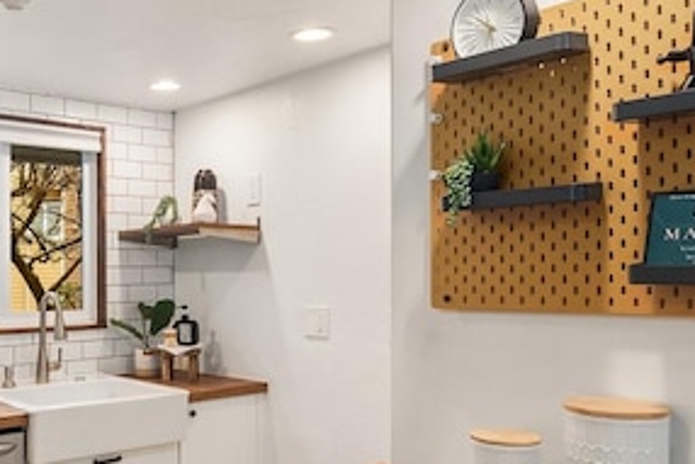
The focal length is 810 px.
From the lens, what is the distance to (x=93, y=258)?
3583 mm

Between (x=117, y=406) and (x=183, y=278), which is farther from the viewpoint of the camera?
(x=183, y=278)

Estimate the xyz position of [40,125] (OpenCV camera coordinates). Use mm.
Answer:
(-1322, -468, 3384)

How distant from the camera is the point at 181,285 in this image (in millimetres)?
3801

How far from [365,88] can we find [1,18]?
4.19ft

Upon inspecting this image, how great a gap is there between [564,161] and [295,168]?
66.4 inches

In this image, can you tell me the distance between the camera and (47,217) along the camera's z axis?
11.5ft

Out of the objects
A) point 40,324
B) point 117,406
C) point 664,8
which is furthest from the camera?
point 40,324

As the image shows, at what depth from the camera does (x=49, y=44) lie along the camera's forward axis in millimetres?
2719

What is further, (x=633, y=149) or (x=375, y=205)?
(x=375, y=205)

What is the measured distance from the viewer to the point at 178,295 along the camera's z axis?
380 centimetres

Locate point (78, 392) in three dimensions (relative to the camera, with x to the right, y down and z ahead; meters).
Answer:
(-1.14, 0.68, 3.26)

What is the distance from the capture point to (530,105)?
5.79 ft

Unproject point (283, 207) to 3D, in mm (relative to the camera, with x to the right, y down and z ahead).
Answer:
(-269, -93, 3309)

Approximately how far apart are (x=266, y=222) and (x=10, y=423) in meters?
1.36

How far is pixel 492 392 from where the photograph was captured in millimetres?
1804

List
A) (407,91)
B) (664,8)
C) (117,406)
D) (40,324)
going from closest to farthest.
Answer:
1. (664,8)
2. (407,91)
3. (117,406)
4. (40,324)

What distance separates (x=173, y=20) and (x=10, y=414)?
137cm

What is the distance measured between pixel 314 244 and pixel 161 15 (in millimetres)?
1066

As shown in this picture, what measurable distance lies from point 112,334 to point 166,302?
0.97 ft

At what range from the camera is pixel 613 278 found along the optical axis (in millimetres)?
1622

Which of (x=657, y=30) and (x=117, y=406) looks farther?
(x=117, y=406)

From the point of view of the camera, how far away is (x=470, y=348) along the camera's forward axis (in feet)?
6.07
